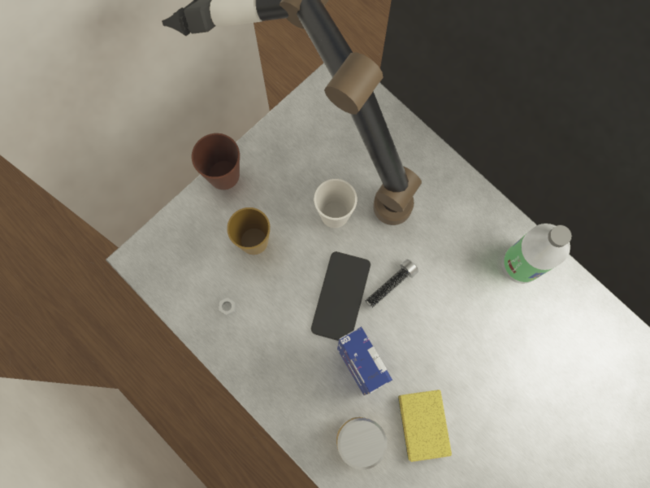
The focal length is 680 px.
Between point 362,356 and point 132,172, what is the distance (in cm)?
94.5

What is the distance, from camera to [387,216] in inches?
45.88

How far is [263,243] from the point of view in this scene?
3.625 ft

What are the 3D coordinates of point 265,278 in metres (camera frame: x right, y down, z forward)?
(-0.103, 0.060, 1.175)

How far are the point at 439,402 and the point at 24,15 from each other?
2.906 feet

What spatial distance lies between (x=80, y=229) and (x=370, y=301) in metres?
1.243

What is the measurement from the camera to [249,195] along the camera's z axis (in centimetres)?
121.1

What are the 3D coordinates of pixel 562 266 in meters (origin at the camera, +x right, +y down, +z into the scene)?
(0.413, 0.039, 1.181)

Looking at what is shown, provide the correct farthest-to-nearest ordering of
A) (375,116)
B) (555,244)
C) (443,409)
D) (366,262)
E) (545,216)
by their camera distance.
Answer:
(545,216) → (366,262) → (443,409) → (555,244) → (375,116)

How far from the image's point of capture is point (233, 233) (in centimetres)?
113.5

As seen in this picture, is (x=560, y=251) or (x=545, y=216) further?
(x=545, y=216)

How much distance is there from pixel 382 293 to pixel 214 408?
977mm

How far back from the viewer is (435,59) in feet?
4.486

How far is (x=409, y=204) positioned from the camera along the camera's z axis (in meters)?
1.171

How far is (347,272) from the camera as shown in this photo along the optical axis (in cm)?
117.0

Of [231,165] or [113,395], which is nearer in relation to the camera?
[231,165]

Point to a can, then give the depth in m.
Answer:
[361, 442], 1.006 m

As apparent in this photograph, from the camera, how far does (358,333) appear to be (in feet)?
3.227

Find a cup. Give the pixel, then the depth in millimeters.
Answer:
[335, 202], 1203 millimeters
